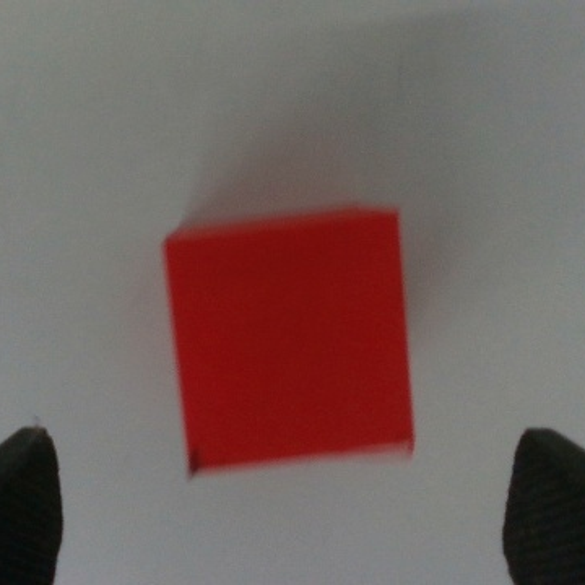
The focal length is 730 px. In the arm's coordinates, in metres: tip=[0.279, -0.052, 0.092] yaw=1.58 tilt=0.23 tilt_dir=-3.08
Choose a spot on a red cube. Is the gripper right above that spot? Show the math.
Red cube: at (288, 338)
Where the gripper would land: (277, 415)
Offset right in the picture ~ 0.002 m
Offset up in the picture ~ 0.017 m
Picture right, in the arm's axes = (cos(yaw), sin(yaw)) = (cos(1.58), sin(1.58)) = (-0.009, 1.000)
Picture up, in the arm's axes = (-sin(yaw), cos(yaw)) = (-1.000, -0.009)
Move = offset right * picture right + offset up * picture up = 0.002 * (-0.009, 1.000) + 0.017 * (-1.000, -0.009) = (-0.017, 0.002) m
New position = tip + move = (0.279, -0.052) + (-0.017, 0.002) = (0.262, -0.050) m
Distance to move = sqrt((-0.017)**2 + 0.002**2) = 0.017 m
Lined up (within 0.02 m)? 0.017 < 0.02, so yes
